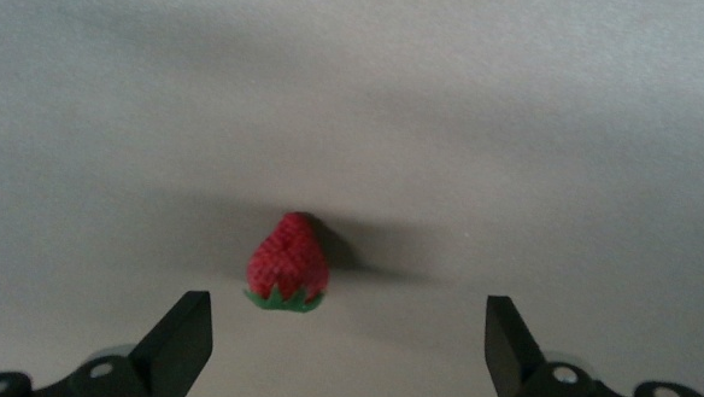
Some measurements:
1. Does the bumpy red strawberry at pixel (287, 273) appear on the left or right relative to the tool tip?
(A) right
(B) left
B
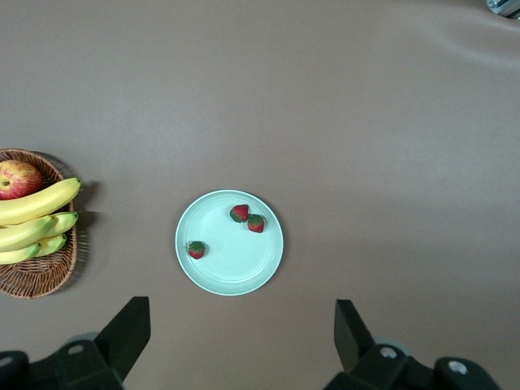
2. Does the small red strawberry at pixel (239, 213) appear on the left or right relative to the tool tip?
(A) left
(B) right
A
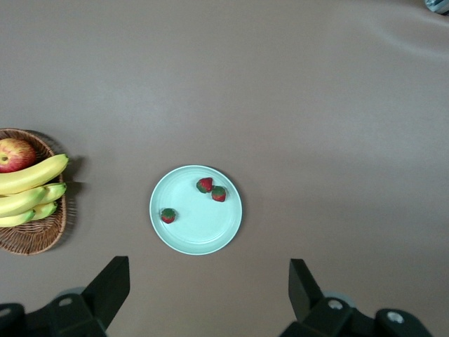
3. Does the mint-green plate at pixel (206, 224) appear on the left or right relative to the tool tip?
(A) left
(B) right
A
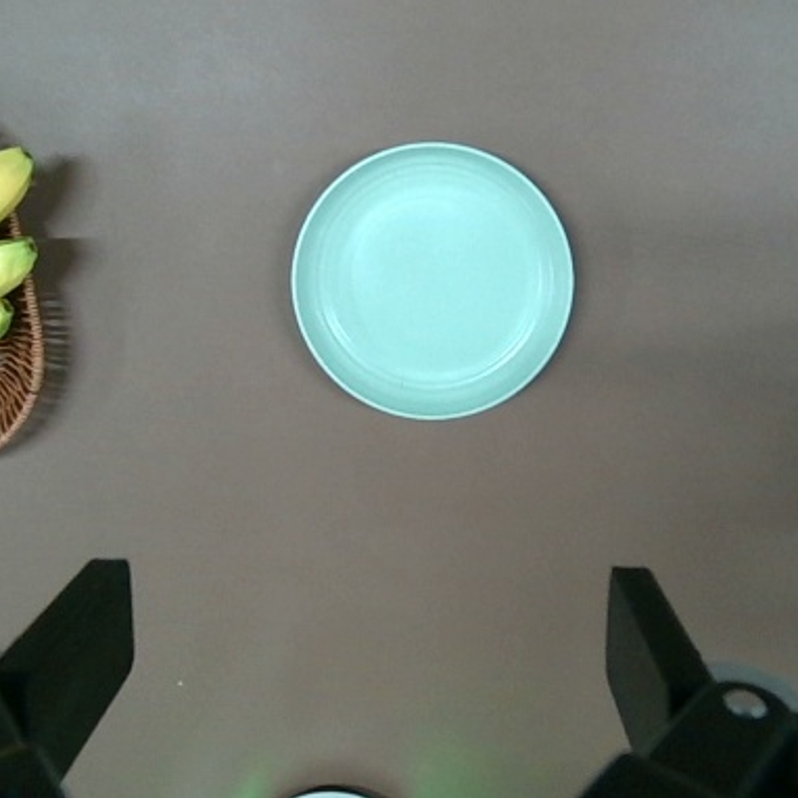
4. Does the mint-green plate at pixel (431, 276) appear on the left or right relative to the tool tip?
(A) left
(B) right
B
